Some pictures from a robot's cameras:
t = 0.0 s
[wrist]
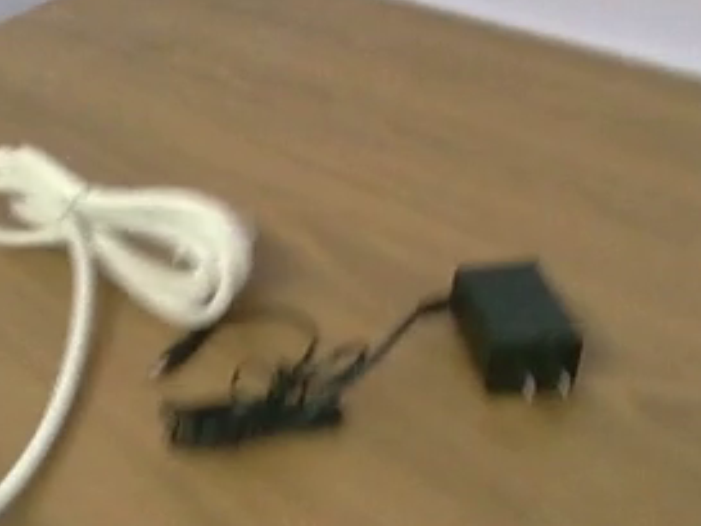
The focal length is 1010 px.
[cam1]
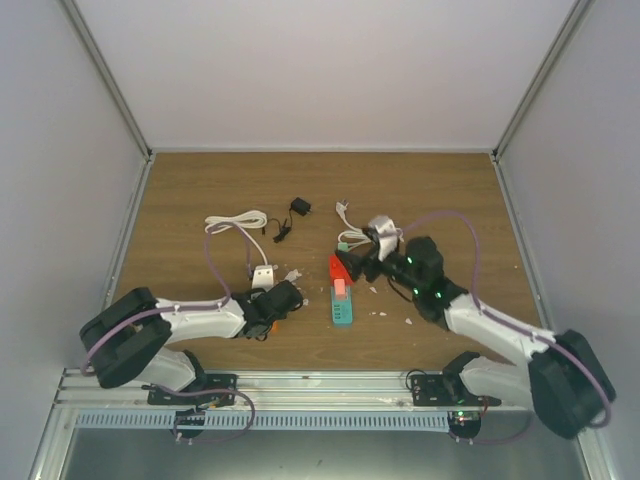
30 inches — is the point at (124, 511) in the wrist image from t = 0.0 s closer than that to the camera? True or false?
true
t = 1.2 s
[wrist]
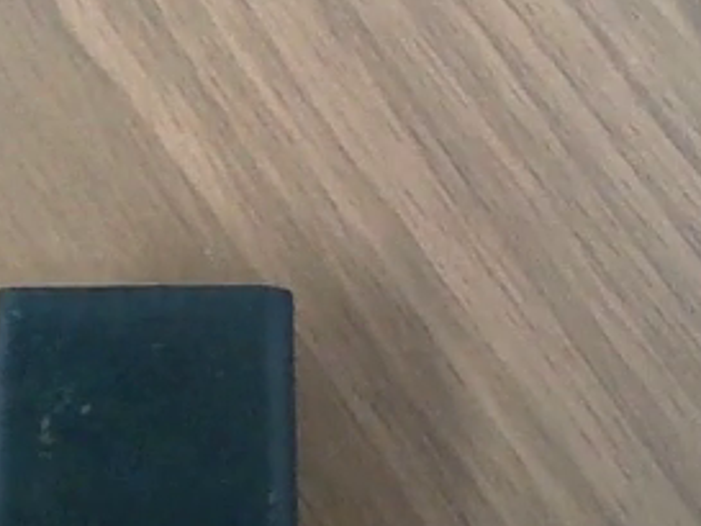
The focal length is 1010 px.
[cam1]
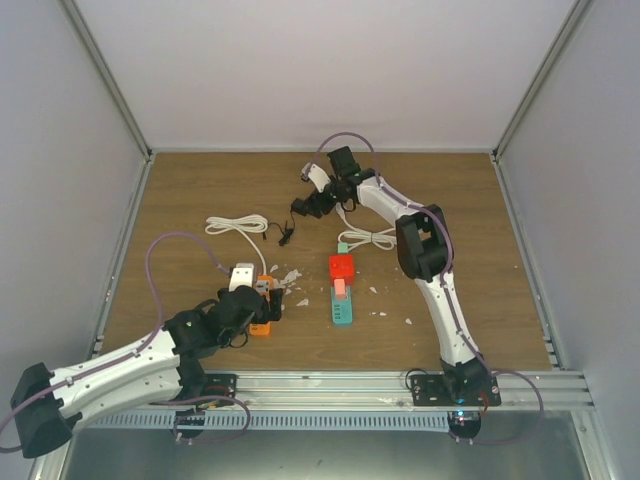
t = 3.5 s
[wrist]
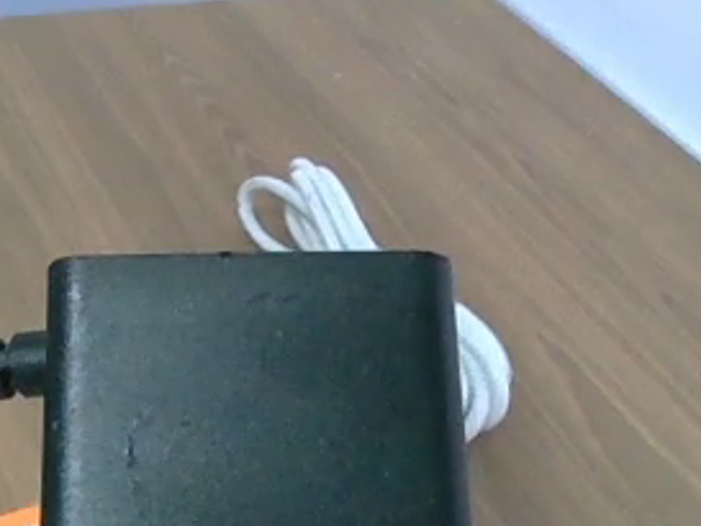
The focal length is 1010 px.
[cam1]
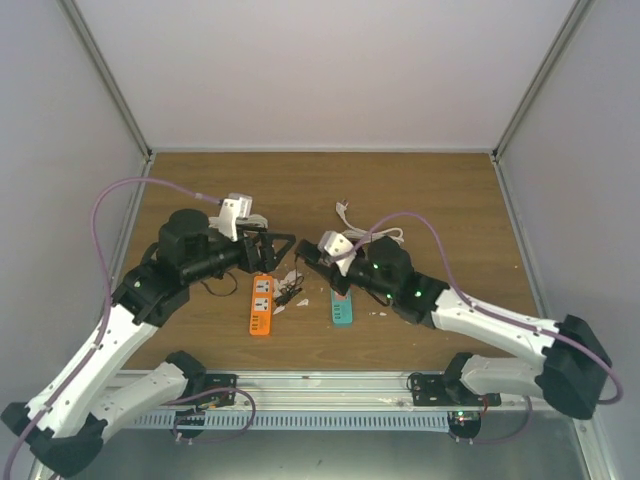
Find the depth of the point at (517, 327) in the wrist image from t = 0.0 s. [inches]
about 14.5 inches
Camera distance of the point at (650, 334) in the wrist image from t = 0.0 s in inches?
about 15.8 inches
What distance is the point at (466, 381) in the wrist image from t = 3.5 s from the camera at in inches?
about 16.0 inches
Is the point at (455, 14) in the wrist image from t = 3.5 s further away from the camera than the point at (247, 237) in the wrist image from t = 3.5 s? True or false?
true
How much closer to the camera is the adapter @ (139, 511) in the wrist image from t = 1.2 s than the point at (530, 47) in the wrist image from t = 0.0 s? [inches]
19.6 inches
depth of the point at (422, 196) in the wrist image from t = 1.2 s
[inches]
about 5.6 inches
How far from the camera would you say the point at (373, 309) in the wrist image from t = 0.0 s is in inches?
about 16.8 inches
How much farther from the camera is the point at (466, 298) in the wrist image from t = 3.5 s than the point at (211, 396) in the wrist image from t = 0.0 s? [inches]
4.3 inches
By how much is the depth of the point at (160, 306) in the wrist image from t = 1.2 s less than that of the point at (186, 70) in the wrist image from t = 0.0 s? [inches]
20.1 inches
